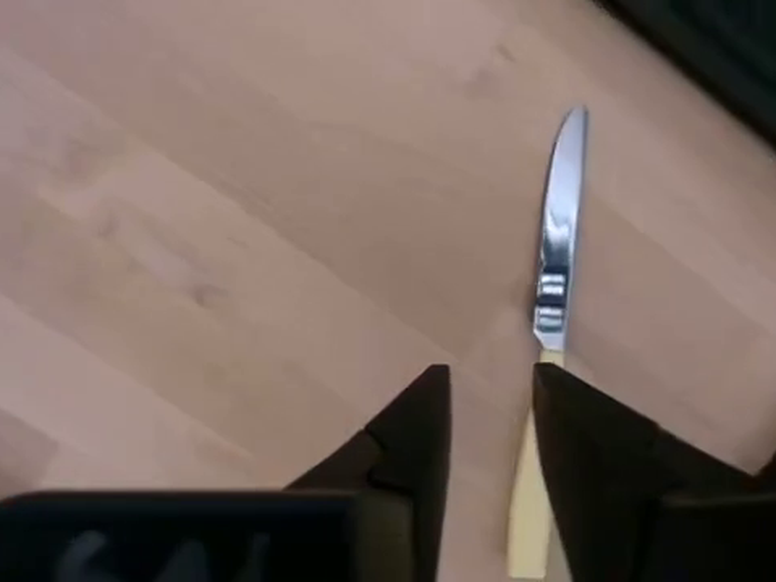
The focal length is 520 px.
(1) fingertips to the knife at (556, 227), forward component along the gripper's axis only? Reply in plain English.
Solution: The gripper's remaining advance to be level with the knife at (556, 227) is 13.9 centimeters.
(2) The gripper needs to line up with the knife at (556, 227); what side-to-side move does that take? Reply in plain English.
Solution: The horizontal offset in the image from the tool tip to the knife at (556, 227) is 4.3 centimeters to the right.
